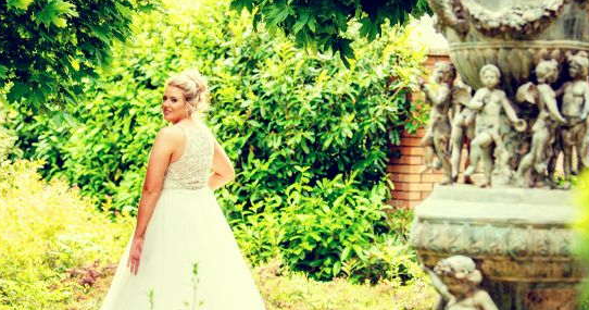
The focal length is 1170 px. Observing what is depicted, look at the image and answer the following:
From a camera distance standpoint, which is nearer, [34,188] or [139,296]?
[139,296]

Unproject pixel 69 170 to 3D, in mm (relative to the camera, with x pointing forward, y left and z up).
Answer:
(13624, 2629, -177)

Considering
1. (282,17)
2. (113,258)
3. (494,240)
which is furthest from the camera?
(113,258)

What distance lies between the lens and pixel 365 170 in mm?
11925

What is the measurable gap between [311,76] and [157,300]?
5.48 meters

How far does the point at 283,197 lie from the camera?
12.0m

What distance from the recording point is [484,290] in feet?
15.4

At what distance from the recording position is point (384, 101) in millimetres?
11671

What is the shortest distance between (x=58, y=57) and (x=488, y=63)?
286 centimetres

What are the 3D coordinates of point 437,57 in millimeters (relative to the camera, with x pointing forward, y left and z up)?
(12251, -1484, 1015)

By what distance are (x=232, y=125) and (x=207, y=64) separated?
2.57 ft

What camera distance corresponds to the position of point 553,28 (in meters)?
4.73

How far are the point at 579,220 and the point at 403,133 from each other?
960 cm

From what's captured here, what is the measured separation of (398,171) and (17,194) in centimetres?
391

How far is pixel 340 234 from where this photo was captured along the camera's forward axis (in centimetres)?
1139

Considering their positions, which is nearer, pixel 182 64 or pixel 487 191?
pixel 487 191

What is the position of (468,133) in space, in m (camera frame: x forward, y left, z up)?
(4.95, -0.73, 0.09)

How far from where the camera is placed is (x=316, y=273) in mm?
11569

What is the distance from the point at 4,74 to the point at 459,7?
2651mm

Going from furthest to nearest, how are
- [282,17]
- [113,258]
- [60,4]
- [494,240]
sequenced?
[113,258] → [282,17] → [60,4] → [494,240]

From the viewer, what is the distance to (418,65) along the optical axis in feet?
39.4

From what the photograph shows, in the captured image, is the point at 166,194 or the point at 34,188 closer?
the point at 166,194

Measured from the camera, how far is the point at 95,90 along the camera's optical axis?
1326cm
